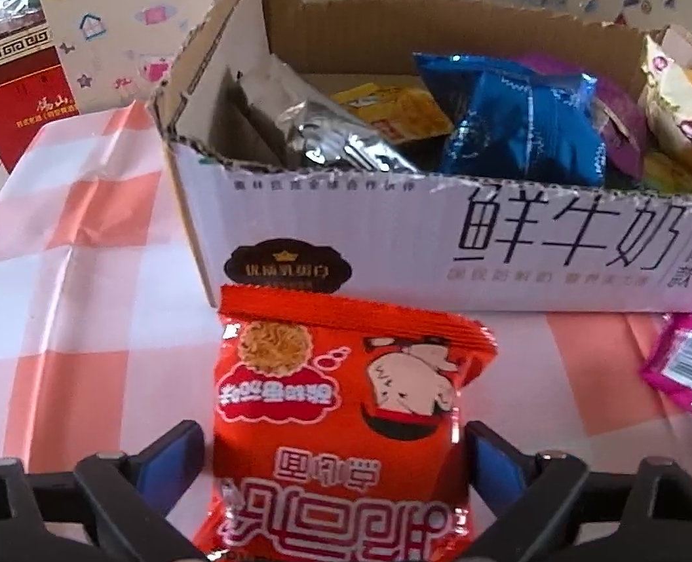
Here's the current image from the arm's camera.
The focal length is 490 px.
Camera-wise, the point at column 53, row 169 or the point at column 237, row 63, which is closer?
The point at column 237, row 63.

Where in the image do you see a cardboard box, and how far from the camera (in inches)?
column 502, row 261, 6.2 inches

Point to a red-and-white checked tablecloth.
column 76, row 299

Is a red carton in the frame? Return a boolean.
True

Quick one: depth of the point at column 189, row 141?
Roughly 4.9 inches.

